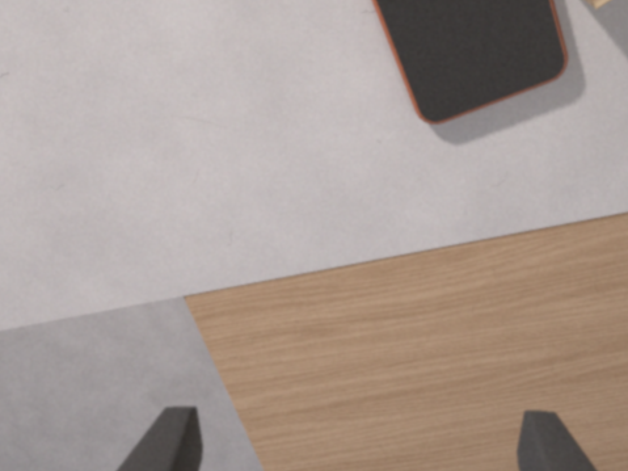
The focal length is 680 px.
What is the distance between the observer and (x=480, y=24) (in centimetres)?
29.5

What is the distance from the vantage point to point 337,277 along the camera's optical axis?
37.7 centimetres

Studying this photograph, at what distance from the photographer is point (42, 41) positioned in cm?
32.7

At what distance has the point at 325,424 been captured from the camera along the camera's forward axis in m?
0.432

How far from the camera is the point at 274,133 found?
0.338 meters

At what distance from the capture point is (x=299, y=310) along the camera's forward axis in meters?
0.390

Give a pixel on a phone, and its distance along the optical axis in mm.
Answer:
(463, 19), 294 mm

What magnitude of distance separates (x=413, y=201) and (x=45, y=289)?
0.699ft

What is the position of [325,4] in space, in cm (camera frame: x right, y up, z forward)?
(0.6, 10.3, 30.6)

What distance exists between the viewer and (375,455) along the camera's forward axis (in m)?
0.443

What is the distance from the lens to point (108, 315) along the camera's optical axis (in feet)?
4.212

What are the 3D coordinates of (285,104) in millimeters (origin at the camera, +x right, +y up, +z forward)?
(-13, 63, 330)

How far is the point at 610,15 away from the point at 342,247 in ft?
0.564
